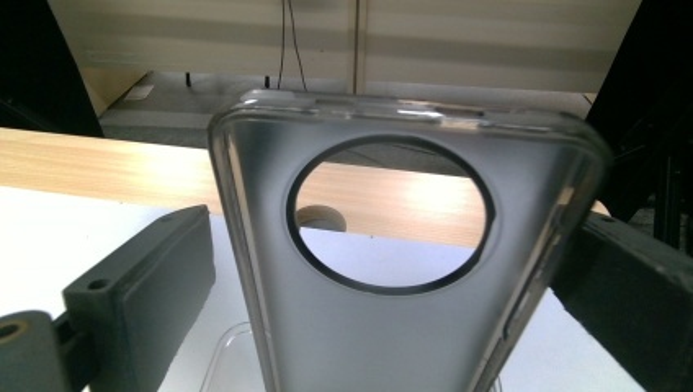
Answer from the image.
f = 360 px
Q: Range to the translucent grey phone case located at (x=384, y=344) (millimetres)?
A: 119 mm.
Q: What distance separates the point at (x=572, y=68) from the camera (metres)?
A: 1.204 m.
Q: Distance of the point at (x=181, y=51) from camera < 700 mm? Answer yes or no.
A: No.
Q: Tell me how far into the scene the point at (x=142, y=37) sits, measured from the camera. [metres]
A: 1.297 m.
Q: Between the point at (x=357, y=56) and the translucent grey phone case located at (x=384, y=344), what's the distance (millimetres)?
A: 1268 mm.
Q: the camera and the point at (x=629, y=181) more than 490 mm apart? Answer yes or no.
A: Yes.
